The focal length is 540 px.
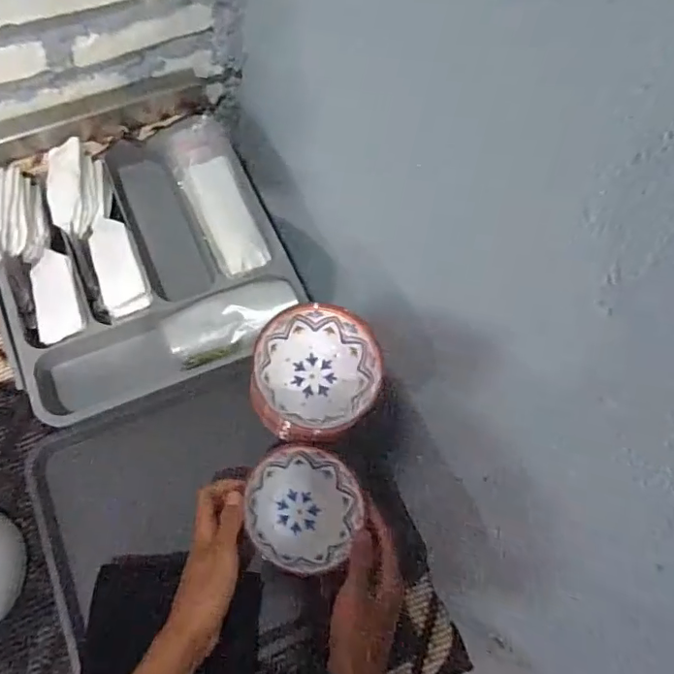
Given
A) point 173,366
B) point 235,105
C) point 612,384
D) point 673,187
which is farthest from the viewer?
point 235,105

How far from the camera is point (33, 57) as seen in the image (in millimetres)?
555

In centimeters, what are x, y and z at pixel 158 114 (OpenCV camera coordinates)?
(-24.4, -29.9, 69.3)

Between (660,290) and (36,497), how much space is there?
1.886 feet

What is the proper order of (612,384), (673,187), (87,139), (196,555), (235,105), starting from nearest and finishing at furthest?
1. (673,187)
2. (612,384)
3. (196,555)
4. (87,139)
5. (235,105)

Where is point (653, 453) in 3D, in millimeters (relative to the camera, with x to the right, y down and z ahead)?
(184, 70, 372)

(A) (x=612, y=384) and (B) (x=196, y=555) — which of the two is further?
(B) (x=196, y=555)

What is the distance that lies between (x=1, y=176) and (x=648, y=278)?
25.21 inches

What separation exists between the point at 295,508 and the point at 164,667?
0.648 ft

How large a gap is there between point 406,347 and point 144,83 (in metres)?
0.466

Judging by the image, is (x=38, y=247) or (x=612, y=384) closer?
(x=612, y=384)

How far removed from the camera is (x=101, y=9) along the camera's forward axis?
0.555 m

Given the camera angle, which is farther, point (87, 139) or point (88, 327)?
point (87, 139)

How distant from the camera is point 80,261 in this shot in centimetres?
62.0

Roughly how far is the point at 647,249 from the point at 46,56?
0.610 metres

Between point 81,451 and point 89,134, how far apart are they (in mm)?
402

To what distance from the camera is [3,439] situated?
1.837ft

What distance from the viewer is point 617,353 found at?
1.203ft

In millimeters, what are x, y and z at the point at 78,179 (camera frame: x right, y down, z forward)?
(-311, -188, 597)

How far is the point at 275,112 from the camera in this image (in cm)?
69.4

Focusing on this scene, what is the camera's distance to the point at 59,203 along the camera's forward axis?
0.606m

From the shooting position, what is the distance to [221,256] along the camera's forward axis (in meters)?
0.613

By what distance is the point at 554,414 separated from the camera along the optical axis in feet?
1.464
